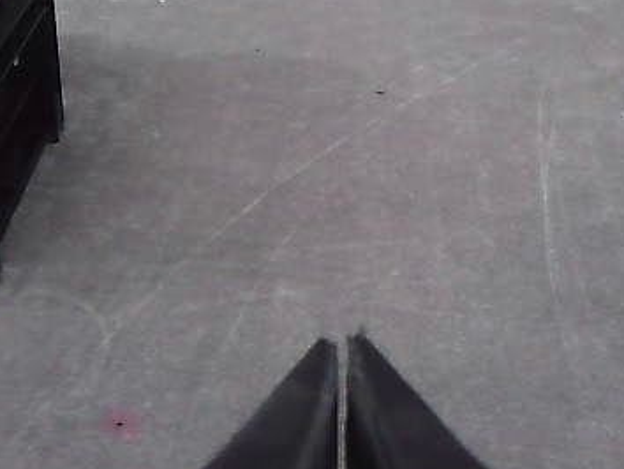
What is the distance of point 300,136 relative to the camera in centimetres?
40.4

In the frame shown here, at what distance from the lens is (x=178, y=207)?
34.5cm

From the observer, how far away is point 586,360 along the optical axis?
298 mm

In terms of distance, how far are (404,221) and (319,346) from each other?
240mm

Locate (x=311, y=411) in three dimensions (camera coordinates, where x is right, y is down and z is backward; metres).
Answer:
(0.000, 0.021, -0.098)

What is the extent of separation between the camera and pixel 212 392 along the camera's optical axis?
269 mm

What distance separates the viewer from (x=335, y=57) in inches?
19.00

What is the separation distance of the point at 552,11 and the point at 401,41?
154mm

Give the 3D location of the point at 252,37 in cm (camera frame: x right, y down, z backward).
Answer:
(-3.7, -12.3, -49.2)

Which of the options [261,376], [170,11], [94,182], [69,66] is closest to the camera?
[261,376]

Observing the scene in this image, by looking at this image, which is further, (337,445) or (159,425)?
(159,425)

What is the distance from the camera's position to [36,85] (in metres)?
0.34

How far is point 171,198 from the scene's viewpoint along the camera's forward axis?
1.151 ft

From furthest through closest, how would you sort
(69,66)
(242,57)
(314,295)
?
1. (242,57)
2. (69,66)
3. (314,295)

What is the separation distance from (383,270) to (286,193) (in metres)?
0.06

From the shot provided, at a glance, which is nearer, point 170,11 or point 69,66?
point 69,66

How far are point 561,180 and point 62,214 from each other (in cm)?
23.8

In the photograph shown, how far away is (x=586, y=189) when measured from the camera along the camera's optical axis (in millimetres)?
394

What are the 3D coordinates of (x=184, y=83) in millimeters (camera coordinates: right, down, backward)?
(-70, -82, -433)

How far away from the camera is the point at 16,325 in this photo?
0.927 ft

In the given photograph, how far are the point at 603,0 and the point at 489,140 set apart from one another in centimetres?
28.2

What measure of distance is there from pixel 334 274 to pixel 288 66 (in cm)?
18.6

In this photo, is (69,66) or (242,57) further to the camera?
(242,57)
